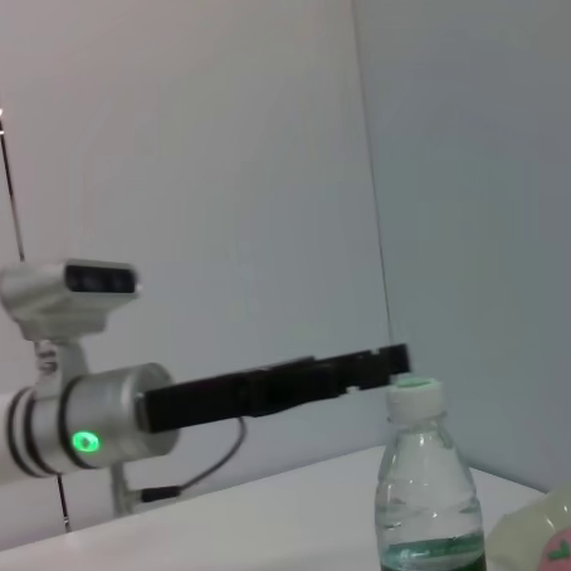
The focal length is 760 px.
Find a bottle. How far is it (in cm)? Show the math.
Pixel: (429, 528)
Edges: (376, 497), (474, 488)
Size in pixels = sqrt((474 - 376)^2 + (497 - 488)^2) = 98 px
Actual size: about 5.5 cm
Distance = focal length * actual size / size in pixels = 760 * 5.5 / 98 = 42.7 cm
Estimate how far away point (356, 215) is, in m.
0.923
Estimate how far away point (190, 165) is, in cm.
82.8
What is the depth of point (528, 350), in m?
0.721
